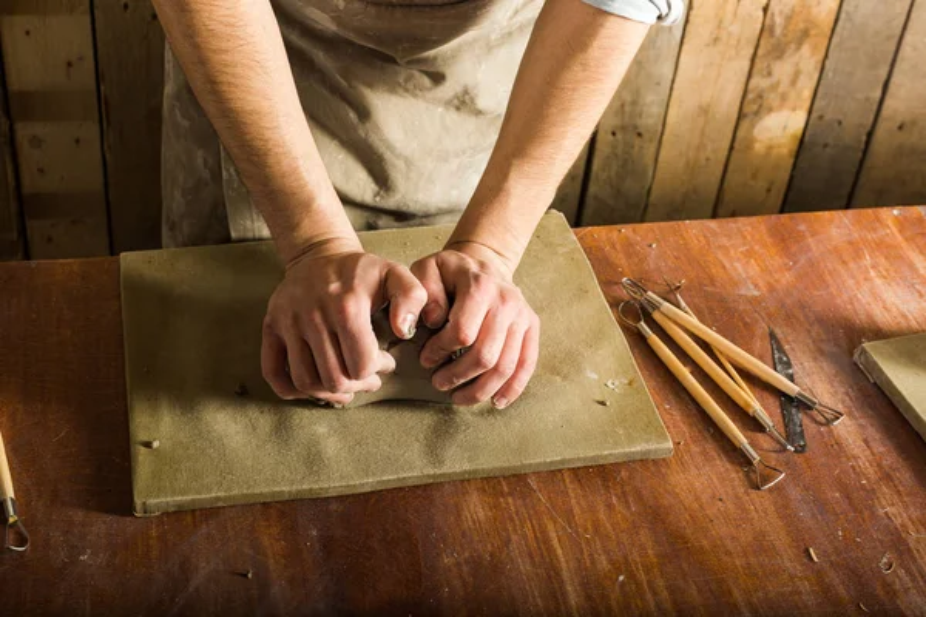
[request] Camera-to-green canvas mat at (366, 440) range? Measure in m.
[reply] 1.15 m
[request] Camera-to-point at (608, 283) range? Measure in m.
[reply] 1.32 m
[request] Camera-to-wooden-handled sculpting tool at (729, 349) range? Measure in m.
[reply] 1.25 m
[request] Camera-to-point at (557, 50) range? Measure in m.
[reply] 1.25 m
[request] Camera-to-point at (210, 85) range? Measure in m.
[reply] 1.19 m
